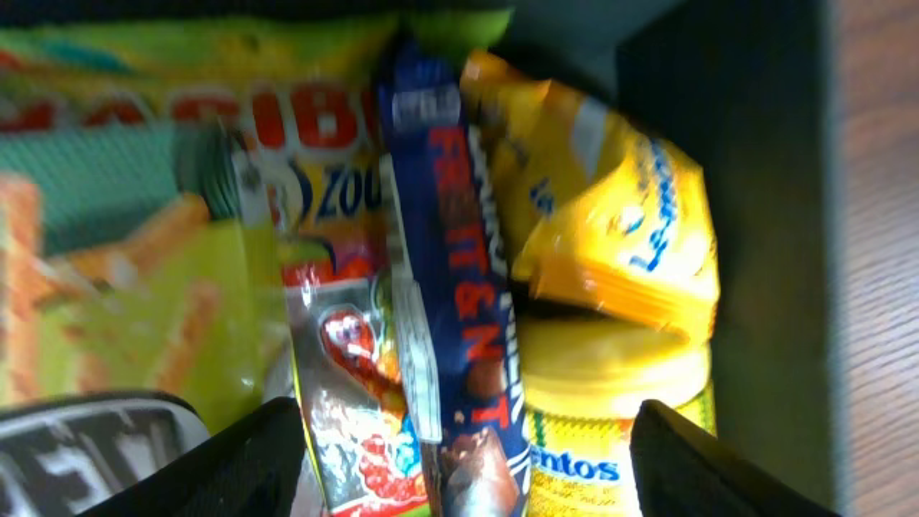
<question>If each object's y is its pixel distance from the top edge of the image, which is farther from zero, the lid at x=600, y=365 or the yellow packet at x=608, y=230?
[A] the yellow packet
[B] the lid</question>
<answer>B</answer>
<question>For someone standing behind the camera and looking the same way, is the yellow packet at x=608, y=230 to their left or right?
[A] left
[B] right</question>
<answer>B</answer>
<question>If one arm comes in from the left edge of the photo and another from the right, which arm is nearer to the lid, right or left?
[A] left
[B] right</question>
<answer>B</answer>
